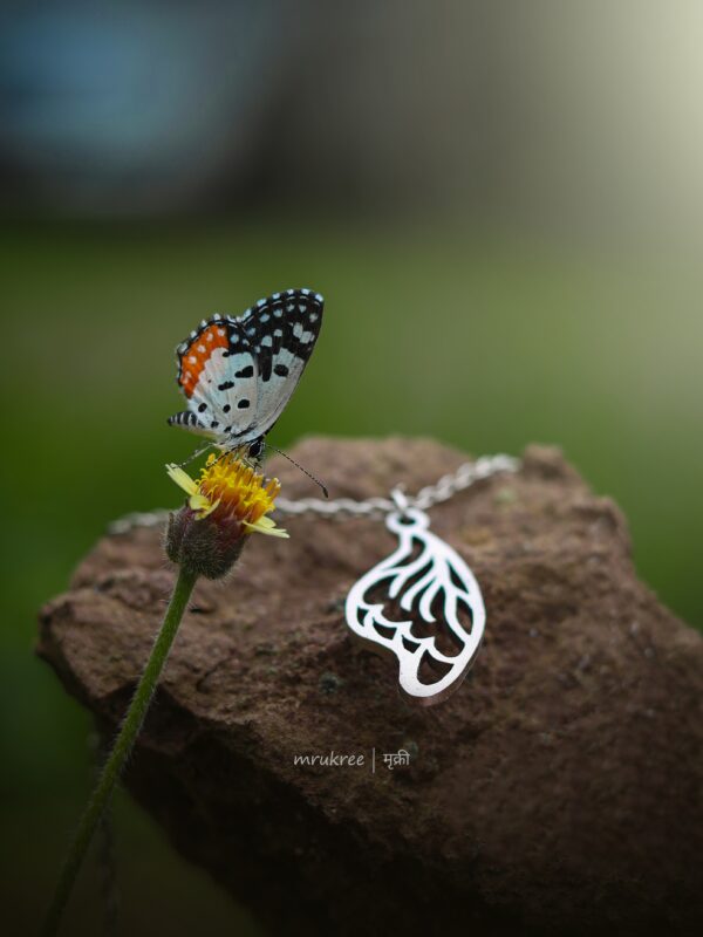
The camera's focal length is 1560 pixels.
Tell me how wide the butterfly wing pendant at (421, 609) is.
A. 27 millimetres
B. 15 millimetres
B
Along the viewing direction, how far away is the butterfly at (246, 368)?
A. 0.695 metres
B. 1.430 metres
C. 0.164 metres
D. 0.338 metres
C
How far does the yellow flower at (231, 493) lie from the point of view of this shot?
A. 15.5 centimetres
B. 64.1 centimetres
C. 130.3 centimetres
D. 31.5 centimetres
A
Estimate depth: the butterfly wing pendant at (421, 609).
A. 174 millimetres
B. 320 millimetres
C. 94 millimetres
A
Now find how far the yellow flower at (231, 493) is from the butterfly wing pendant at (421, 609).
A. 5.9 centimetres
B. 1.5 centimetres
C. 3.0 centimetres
C
